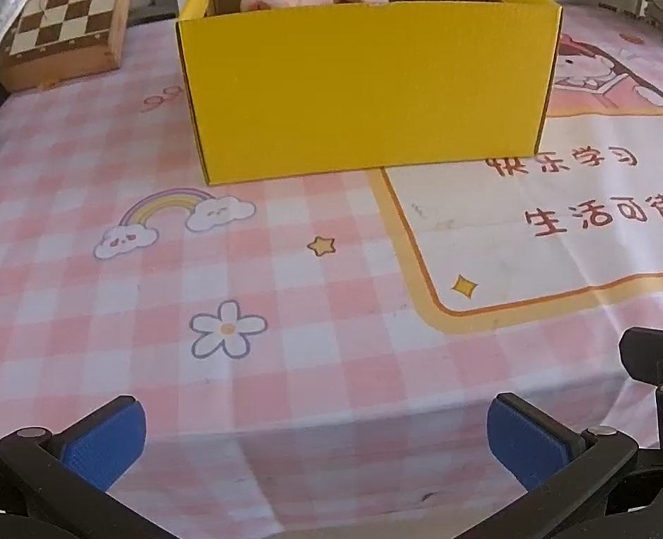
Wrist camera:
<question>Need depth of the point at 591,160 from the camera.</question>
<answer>about 36.4 cm</answer>
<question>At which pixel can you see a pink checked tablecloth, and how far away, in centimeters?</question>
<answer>105,293, 28.1 cm</answer>
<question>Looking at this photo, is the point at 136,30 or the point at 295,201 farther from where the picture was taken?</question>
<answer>the point at 136,30</answer>
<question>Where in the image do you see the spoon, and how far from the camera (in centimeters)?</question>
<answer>not in frame</answer>
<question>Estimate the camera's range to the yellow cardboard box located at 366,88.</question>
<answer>about 30.9 cm</answer>
